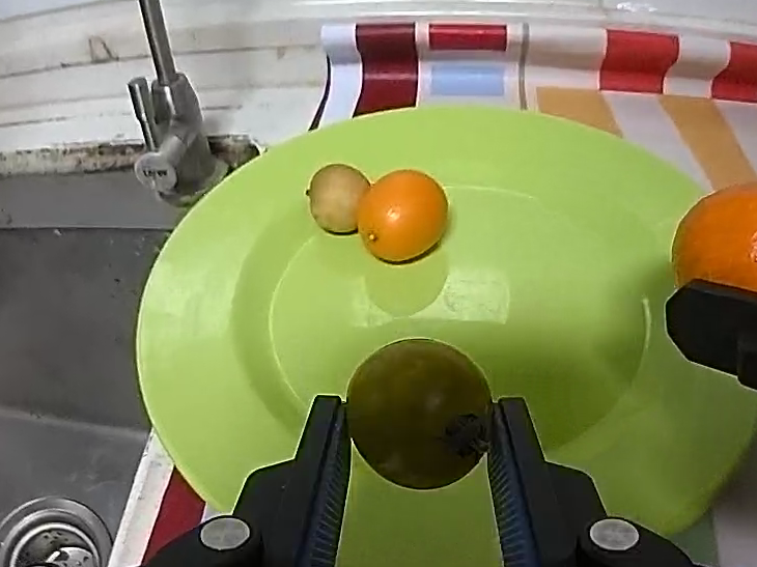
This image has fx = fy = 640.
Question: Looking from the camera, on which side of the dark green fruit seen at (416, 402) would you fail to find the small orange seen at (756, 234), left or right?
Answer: left

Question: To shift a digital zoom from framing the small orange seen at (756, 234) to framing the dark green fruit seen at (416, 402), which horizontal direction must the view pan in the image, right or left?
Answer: left

